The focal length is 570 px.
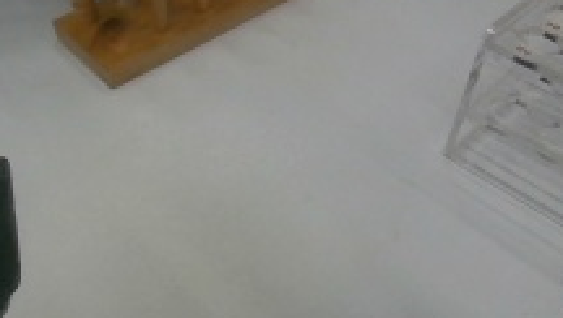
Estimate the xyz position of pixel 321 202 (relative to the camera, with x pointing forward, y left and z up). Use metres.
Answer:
(0.266, -0.018, -0.020)

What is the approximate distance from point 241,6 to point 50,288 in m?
0.208

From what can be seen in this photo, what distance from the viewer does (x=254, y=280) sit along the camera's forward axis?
23.7 centimetres

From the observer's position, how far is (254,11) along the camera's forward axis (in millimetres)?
366

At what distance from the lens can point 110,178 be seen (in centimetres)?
27.3

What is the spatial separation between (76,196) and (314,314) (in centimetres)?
12.4

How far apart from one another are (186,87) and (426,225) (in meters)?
0.152

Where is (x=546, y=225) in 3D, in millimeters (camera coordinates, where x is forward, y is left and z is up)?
(261, -116, -29)

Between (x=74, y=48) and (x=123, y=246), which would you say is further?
(x=74, y=48)

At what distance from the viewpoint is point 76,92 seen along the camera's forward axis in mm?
316

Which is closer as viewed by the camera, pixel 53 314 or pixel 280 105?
pixel 53 314

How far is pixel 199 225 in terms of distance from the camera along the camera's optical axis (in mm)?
255

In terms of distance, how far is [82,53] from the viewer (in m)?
0.325

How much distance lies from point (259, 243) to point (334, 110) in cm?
9.6

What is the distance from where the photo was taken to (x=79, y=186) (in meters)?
0.268

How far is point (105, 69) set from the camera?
310mm

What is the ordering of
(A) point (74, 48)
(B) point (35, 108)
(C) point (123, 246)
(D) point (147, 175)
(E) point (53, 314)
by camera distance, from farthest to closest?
(A) point (74, 48)
(B) point (35, 108)
(D) point (147, 175)
(C) point (123, 246)
(E) point (53, 314)

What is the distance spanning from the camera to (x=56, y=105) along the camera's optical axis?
1.012ft

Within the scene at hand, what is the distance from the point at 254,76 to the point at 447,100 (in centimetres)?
10.8

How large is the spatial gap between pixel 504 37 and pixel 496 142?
70mm

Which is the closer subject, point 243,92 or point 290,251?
point 290,251

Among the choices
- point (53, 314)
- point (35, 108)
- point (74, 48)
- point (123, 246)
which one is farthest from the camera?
point (74, 48)

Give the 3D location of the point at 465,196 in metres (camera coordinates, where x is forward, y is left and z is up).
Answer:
(0.271, -0.084, -0.017)
